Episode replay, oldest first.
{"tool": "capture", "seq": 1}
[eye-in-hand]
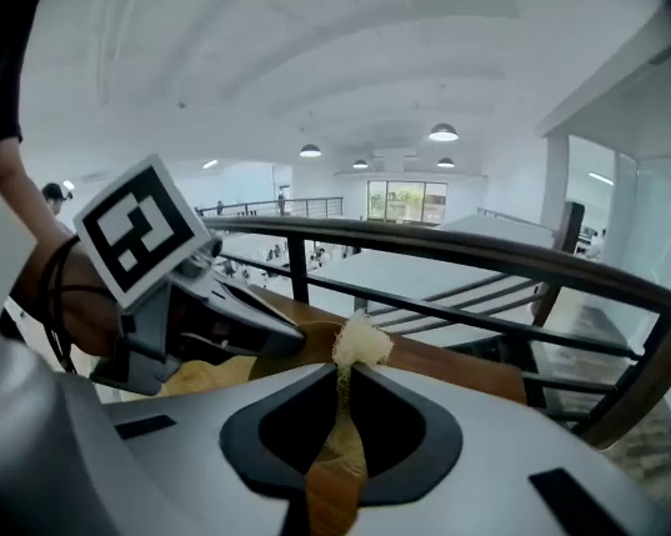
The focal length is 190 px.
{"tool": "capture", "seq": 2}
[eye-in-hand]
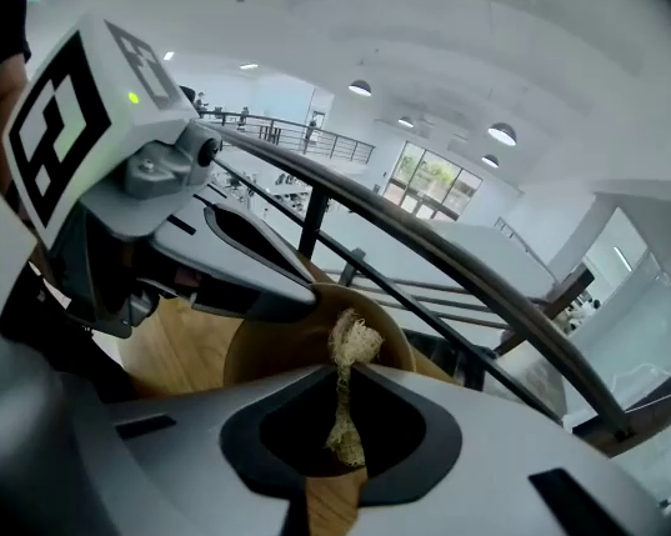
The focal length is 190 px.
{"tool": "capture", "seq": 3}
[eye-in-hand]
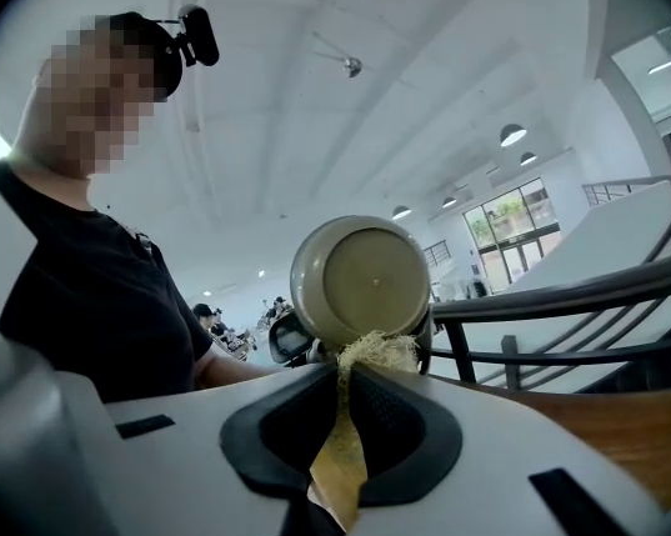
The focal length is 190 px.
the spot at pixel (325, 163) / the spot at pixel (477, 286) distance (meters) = 7.40
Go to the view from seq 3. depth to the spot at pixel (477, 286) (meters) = 6.62
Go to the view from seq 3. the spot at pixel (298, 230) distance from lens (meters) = 5.19
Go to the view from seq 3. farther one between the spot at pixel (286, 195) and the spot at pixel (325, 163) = spot at pixel (286, 195)
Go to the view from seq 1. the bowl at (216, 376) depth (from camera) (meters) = 0.37
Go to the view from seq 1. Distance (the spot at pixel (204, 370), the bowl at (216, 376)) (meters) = 0.04
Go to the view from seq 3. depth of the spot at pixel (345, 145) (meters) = 3.46
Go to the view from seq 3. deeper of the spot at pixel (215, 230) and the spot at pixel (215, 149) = spot at pixel (215, 230)
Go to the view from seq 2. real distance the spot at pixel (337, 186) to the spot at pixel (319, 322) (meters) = 0.53
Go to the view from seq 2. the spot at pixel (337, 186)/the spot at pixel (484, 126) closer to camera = spot at pixel (337, 186)
